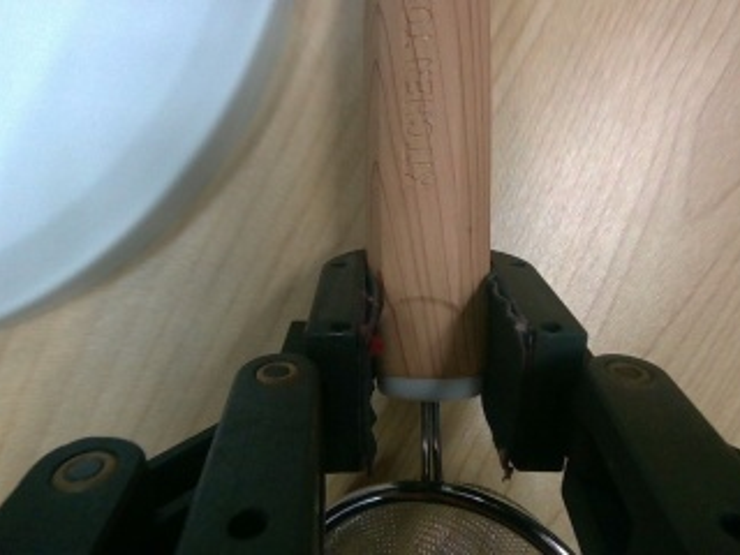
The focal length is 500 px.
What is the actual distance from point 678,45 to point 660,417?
0.096 metres

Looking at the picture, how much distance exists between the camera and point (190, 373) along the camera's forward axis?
120mm

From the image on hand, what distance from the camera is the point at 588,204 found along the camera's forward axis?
116 millimetres

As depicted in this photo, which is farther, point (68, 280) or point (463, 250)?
point (68, 280)

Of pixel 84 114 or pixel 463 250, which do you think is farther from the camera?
pixel 84 114

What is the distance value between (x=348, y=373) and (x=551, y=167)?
0.073 meters

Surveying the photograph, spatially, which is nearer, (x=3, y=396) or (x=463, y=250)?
(x=463, y=250)

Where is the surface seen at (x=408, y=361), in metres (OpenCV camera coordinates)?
(0.007, 0.015, 0.089)

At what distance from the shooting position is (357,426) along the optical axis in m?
0.077

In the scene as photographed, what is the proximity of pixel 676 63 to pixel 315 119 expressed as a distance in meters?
0.085

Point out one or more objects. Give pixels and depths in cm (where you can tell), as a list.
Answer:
- wooden handle (431, 174): 8.5 cm
- wire-mesh strainer bowl (431, 526)

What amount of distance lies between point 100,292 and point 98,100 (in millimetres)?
43

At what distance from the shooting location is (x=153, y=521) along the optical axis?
2.47 inches

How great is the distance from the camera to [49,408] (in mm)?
120

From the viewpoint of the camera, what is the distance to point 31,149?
0.355 feet

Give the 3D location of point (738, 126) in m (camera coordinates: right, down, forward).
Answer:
(0.086, -0.035, 0.115)

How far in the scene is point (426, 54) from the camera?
0.083 meters

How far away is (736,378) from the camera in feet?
0.385
